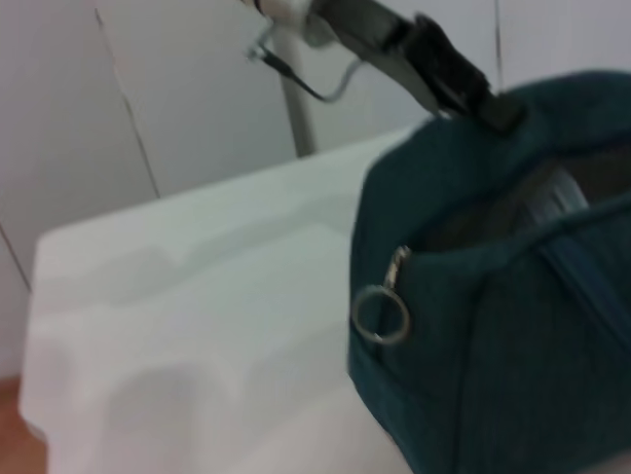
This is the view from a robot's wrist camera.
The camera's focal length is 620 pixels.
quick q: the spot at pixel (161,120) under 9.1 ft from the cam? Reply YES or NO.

YES

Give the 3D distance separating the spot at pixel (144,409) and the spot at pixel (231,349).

Taking depth into account, the spot at pixel (144,409) and the spot at pixel (231,349) are 0.3 ft apart.

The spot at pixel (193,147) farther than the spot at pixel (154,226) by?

With the spot at pixel (154,226) set to zero depth, the spot at pixel (193,147) sits at 2.9 ft.

